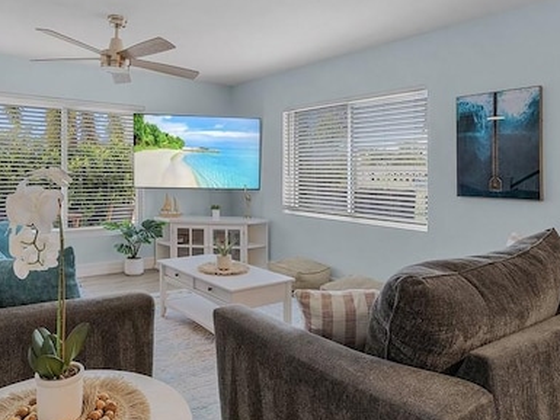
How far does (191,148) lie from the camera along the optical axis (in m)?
5.05

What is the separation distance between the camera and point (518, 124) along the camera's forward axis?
322 centimetres

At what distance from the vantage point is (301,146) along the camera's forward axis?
5032 mm

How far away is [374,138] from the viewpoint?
4283 mm

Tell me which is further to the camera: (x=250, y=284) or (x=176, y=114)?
(x=176, y=114)

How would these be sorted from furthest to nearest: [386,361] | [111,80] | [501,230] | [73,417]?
[111,80] → [501,230] → [386,361] → [73,417]

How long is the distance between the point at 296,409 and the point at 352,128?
3.46m

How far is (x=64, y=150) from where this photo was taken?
465 centimetres

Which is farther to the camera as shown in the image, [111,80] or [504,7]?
[111,80]

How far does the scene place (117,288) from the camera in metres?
4.40

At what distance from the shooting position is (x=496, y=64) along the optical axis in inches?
132

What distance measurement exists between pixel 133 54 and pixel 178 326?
201cm

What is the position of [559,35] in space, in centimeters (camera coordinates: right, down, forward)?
(178, -114, 306)

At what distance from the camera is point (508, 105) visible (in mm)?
3265

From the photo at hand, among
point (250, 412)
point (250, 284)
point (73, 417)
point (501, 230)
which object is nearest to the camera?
point (73, 417)

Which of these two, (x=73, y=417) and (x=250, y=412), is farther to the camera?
(x=250, y=412)

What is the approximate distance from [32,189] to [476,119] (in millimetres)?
3219

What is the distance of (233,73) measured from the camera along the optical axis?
5105mm

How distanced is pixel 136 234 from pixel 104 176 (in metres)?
0.79

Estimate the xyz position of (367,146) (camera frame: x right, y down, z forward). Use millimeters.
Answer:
(811, -621, 4354)

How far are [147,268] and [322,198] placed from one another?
2263mm

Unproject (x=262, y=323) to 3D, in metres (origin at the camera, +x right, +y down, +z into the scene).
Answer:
(-0.07, 0.39, 1.58)

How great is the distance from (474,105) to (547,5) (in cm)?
75
